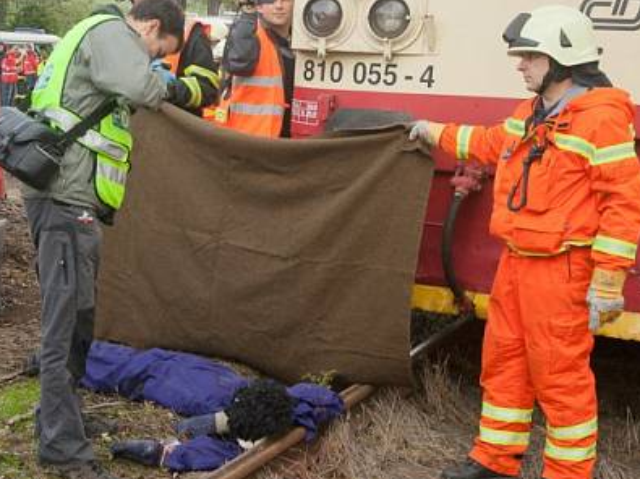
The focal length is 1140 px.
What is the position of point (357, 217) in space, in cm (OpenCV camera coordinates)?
(19, -11, 574)

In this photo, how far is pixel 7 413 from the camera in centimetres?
552

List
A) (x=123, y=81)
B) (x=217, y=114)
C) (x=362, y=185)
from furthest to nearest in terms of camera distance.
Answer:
(x=217, y=114) → (x=362, y=185) → (x=123, y=81)

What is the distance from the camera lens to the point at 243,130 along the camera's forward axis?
6717mm

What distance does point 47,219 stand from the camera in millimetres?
4657

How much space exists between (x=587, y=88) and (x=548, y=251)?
2.31 ft

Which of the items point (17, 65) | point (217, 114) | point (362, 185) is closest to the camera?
point (362, 185)

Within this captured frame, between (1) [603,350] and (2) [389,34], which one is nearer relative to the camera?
(2) [389,34]

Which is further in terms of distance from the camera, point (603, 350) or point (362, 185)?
point (603, 350)

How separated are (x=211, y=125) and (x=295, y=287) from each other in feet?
3.25

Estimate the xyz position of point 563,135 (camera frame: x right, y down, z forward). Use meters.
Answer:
(0.99, -0.43, 4.74)

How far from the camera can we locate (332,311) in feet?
19.2

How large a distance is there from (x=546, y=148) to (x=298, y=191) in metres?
1.55

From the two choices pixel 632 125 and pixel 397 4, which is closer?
pixel 632 125

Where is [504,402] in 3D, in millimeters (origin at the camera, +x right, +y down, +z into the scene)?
(812, 718, 5091)

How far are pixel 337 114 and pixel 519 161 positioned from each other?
125 cm

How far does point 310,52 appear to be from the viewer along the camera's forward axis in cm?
597

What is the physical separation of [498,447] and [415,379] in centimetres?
121

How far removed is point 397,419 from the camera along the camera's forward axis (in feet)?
18.3

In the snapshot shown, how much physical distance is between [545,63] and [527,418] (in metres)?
1.55

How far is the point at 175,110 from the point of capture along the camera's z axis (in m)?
6.19

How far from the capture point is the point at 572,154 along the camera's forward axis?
4718 mm

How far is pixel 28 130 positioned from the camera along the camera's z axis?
454 centimetres
